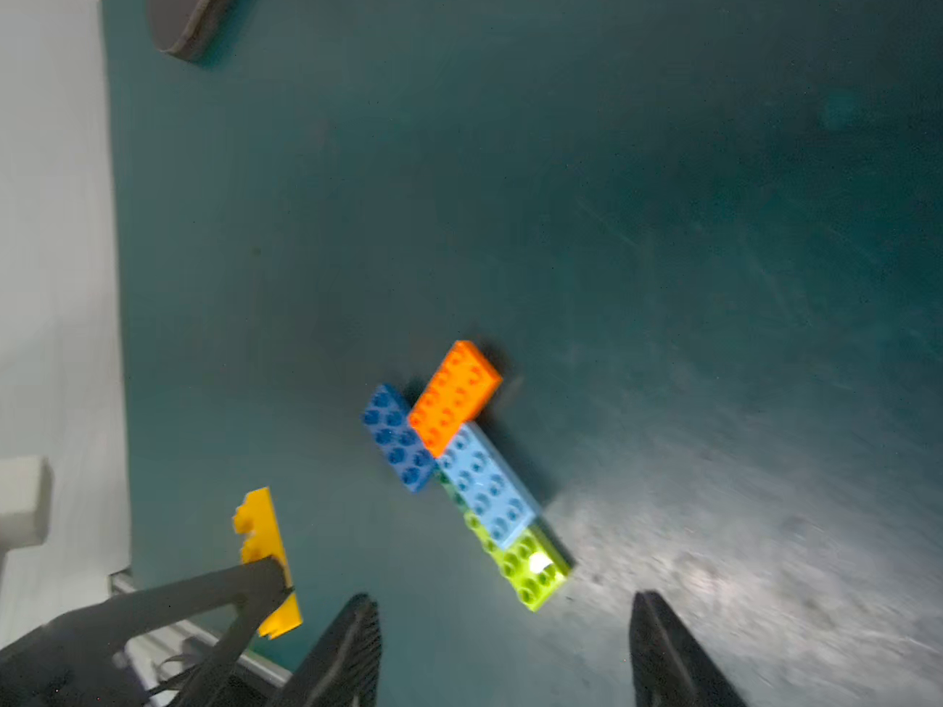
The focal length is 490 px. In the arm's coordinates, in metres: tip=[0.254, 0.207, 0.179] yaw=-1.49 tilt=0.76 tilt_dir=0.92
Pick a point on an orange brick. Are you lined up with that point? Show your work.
Orange brick: pixel (463, 384)
Spot straight below the gripper: (691, 470)
Error right in the image ≈ -0.125 m
Error up in the image ≈ 0.035 m
Image right, in the arm's axes = (cos(yaw), sin(yaw)) = (cos(-1.49), sin(-1.49)) = (0.081, -0.997)
Image up, in the arm's axes = (-sin(yaw), cos(yaw)) = (0.997, 0.081)
Move = error right × image right + error up × image up = -0.125 × (0.081, -0.997) + 0.035 × (0.997, 0.081) = (0.025, 0.127) m
Target = tip + move = (0.254, 0.207) + (0.025, 0.127) = (0.279, 0.334) m
Length of the move = √(0.025² + 0.127²) = 0.129 m
Lined up (within 0.02 m)? 0.129 ≥ 0.02, so no
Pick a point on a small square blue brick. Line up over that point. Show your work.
Small square blue brick: pixel (386, 415)
Spot straight below the gripper: (691, 470)
Error right in the image ≈ -0.186 m
Error up in the image ≈ 0.014 m
Image right, in the arm's axes = (cos(yaw), sin(yaw)) = (cos(-1.49), sin(-1.49)) = (0.081, -0.997)
Image up, in the arm's axes = (-sin(yaw), cos(yaw)) = (0.997, 0.081)
Move = error right × image right + error up × image up = -0.186 × (0.081, -0.997) + 0.014 × (0.997, 0.081) = (-0.001, 0.187) m
Target = tip + move = (0.254, 0.207) + (-0.001, 0.187) = (0.253, 0.394) m
Length of the move = √((-0.001)² + 0.187²) = 0.187 m
Lined up already (within 0.02 m)? 0.187 ≥ 0.02, so no
